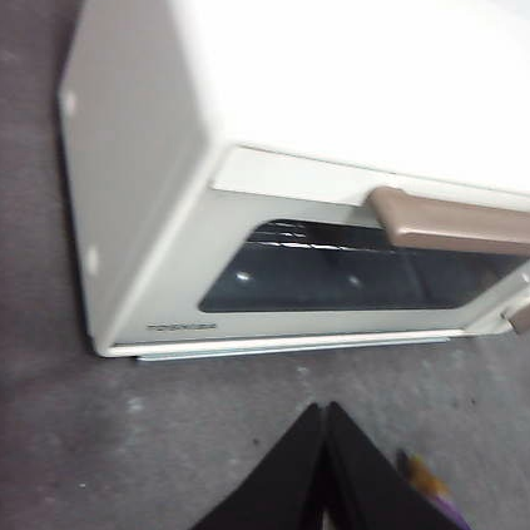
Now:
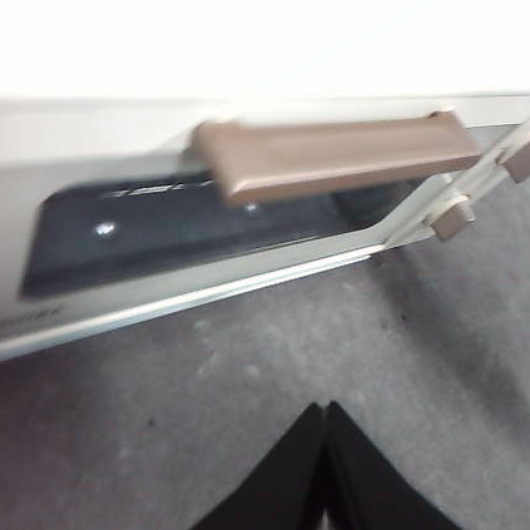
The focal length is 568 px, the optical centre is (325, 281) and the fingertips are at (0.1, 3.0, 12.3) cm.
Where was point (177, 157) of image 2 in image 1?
[349, 212]
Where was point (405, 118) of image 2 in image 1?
[516, 210]
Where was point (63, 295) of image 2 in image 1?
[224, 313]
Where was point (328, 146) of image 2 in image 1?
[460, 217]
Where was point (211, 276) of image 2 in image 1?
[323, 325]
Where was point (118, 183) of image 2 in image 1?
[304, 224]
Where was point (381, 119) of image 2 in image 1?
[496, 208]
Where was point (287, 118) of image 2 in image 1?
[433, 193]
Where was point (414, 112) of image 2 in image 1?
[522, 206]
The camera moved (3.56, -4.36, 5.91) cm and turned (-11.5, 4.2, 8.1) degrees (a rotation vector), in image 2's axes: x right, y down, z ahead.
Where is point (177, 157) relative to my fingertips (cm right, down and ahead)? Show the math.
In image 1: (349, 212)
Lens distortion: small
Without the rotation = (349, 212) rotated by (11.5, -4.2, -8.1) degrees = (289, 92)
Shift in x = 289 - 177 = 112 px
Pixels from centre = 289 - 325 = -36 px
Depth = (focal length * move right - pixels from centre * move ahead) / shift = (568 * 3.56 - (-36) * 5.91) / 112 = (2022.08 - (-212.76)) / 112 = 2234.84 / 112 = 20.0 cm
Right of the camera = (x - centre x) * depth / focal length = (177 - 325) * 20.0 / 568 = -5.2 cm
Down from the camera = (y - centre y) * depth / focal length = (157 - 281) * 20.0 / 568 = -4.4 cm
From the fingertips = (right, down, depth) - fingertips = (-5.2, -4.4, 20.0) - (0.1, 3.0, 12.3) = (-5.3, -7.4, 7.7) cm
Would the fingertips close on that exact spot? no
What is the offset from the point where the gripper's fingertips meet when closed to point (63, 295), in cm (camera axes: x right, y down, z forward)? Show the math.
In image 1: (224, 313)
Lens distortion: small
Without the rotation = (224, 313) rotated by (11.5, -4.2, -8.1) degrees = (177, 216)
Shift in x = 177 - 63 = 114 px
Pixels from centre = 177 - 325 = -148 px
Depth = (focal length * move right - pixels from centre * move ahead) / shift = (568 * 3.56 - (-148) * 5.91) / 114 = (2022.08 - (-874.68)) / 114 = 2896.76 / 114 = 25.4 cm
Right of the camera = (x - centre x) * depth / focal length = (63 - 325) * 25.4 / 568 = -11.7 cm
Down from the camera = (y - centre y) * depth / focal length = (295 - 281) * 25.4 / 568 = 0.6 cm
From the fingertips = (right, down, depth) - fingertips = (-11.7, 0.6, 25.4) - (0.1, 3.0, 12.3) = (-11.8, -2.4, 13.1) cm
Would the fingertips close on that exact spot? no
